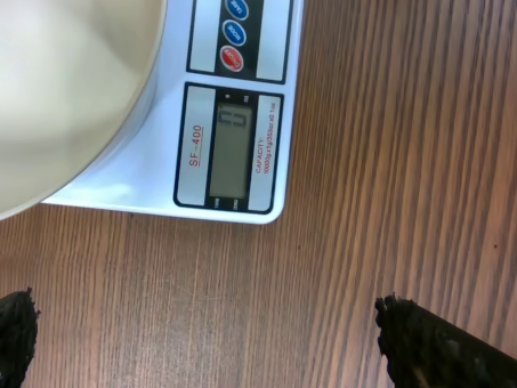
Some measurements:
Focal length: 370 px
The camera's distance to the scale located at column 199, row 167 comes out to 0.20 m.
The real-world width of the display located at column 229, row 167 is close to 0.02 m.
At full length, the display located at column 229, row 167 measures close to 0.05 m.
